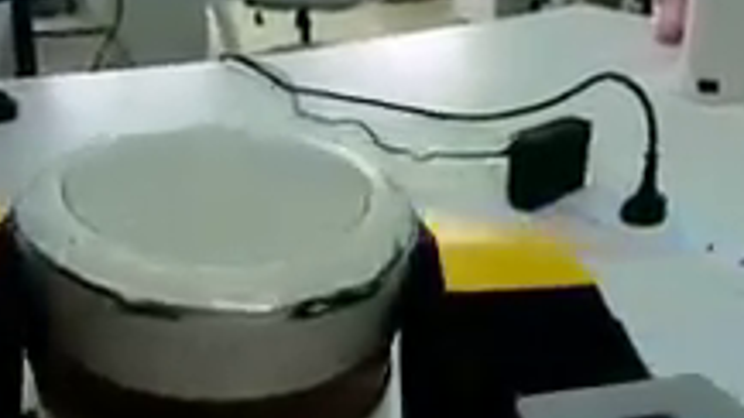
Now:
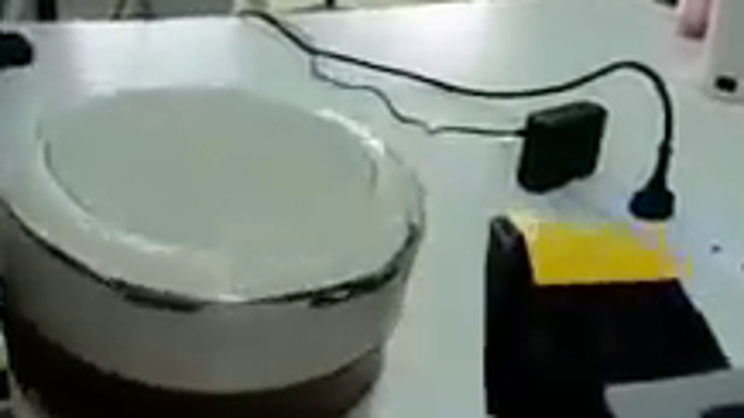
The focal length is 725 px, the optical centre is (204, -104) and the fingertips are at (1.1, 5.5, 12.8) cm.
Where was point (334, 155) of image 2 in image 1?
[328, 178]
